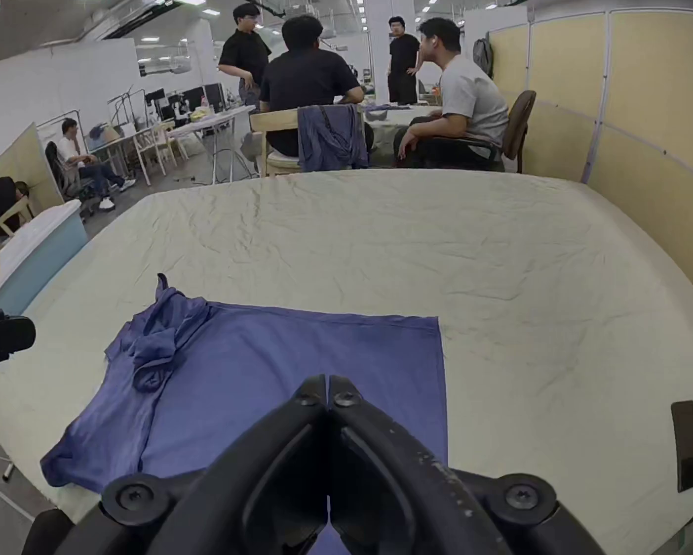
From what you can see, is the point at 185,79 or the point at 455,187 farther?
the point at 185,79

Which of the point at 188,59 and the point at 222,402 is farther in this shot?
the point at 188,59

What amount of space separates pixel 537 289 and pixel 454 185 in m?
0.501

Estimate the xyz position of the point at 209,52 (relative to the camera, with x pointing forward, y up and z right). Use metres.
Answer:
(5.173, 5.884, -3.573)

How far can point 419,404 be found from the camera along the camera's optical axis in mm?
333

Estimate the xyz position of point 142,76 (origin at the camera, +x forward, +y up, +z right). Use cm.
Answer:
(410.8, 451.2, -462.9)

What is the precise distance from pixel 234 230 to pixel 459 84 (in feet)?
3.663

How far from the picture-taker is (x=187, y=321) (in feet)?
1.422

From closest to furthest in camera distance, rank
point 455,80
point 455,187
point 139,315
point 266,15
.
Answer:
point 139,315 → point 455,187 → point 455,80 → point 266,15

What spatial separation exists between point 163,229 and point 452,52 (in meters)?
1.519

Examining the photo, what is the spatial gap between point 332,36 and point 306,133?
6.375 metres

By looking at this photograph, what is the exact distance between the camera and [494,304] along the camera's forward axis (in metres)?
0.446

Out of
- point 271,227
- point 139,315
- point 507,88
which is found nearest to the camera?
point 139,315

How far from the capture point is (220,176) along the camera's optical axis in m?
1.987

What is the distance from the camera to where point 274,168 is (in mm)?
1466

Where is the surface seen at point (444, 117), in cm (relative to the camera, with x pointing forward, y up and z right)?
(109.8, 72.3, 46.2)

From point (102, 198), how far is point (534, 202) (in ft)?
14.603

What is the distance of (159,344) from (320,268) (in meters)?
0.333

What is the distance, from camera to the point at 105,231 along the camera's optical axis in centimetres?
82.7

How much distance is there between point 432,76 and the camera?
5.243 metres

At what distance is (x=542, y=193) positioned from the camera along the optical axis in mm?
771

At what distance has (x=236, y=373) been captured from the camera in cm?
38.3

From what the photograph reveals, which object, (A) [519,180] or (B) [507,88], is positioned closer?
(A) [519,180]
